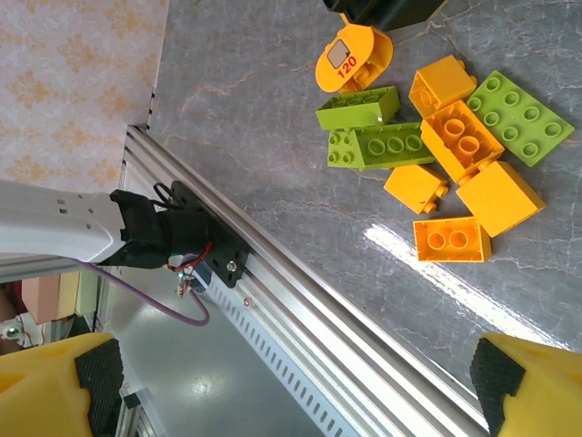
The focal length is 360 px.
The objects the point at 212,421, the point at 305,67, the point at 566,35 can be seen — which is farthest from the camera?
the point at 212,421

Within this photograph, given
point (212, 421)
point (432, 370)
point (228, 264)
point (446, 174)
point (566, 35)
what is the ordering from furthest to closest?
point (212, 421) → point (228, 264) → point (432, 370) → point (446, 174) → point (566, 35)

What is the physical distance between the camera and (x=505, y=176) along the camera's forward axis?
0.218 metres

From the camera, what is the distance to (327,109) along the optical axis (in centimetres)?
30.4

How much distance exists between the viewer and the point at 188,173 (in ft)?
1.774

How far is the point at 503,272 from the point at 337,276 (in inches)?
5.90

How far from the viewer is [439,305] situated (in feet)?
0.936

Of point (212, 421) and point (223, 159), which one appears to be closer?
point (223, 159)

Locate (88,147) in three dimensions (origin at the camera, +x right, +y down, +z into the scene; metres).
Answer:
(-0.384, -0.128, 0.658)

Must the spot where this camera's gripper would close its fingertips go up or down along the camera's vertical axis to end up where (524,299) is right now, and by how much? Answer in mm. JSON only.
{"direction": "down", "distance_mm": 22}

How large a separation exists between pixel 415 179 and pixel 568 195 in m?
0.097

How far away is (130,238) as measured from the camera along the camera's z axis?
388mm

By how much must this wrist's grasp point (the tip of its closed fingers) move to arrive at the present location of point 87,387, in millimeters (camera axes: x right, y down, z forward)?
(-47, 4, -13)

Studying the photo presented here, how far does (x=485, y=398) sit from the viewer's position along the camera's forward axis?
0.288 ft

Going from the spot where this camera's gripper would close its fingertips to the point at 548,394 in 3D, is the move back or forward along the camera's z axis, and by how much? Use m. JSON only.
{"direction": "back", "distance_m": 0.027}

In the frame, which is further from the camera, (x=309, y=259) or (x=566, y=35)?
(x=309, y=259)

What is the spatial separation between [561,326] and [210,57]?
47.7cm

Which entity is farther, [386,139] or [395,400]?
[395,400]

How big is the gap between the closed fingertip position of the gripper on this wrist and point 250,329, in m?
0.390

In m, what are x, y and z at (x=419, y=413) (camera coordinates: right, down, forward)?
(0.108, 0.172, 0.305)

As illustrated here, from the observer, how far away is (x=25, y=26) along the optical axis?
1.697 feet

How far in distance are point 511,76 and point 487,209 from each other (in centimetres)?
9.4

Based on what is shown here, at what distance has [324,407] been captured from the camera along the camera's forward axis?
1.253 feet

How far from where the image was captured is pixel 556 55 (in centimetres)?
22.2

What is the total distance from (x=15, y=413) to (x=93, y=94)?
2.237 feet

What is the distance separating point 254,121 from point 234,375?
0.347 meters

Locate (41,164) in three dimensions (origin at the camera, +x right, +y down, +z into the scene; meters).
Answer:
(-0.446, -0.090, 0.620)
